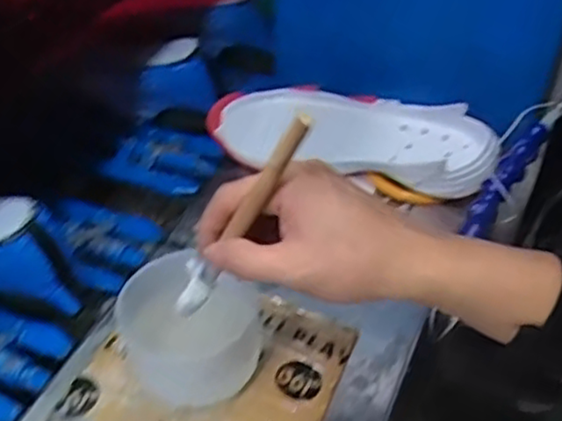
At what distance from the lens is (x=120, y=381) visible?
506 millimetres

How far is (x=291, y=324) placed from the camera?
21.30 inches

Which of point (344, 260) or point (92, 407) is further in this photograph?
point (92, 407)

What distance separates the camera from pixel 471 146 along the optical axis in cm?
64.4

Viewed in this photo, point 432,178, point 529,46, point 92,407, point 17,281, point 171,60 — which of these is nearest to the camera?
point 92,407

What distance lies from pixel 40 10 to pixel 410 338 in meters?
0.775

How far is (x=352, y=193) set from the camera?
1.278 feet

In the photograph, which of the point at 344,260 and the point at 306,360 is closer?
the point at 344,260

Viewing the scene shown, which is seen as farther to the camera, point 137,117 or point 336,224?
point 137,117

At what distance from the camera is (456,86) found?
30.85 inches

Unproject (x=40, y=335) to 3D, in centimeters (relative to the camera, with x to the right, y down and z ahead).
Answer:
(-20.4, 10.6, 59.4)

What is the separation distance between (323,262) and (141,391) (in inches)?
8.08

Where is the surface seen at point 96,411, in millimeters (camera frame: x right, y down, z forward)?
(-130, 141, 490)

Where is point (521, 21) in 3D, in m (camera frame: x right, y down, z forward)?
(0.232, -0.182, 0.663)

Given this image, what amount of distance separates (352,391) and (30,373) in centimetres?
25.6

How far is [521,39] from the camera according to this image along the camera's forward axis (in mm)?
683

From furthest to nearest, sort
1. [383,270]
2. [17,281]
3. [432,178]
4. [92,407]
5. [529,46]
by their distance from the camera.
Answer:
[529,46] → [432,178] → [17,281] → [92,407] → [383,270]

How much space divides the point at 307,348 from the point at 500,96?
40.6 cm

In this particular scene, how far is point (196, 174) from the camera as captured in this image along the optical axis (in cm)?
74.8

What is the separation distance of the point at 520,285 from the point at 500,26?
1.301 ft

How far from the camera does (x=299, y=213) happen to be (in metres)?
0.381

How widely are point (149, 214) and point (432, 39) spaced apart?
38.5 cm

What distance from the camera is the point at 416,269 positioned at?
14.45 inches
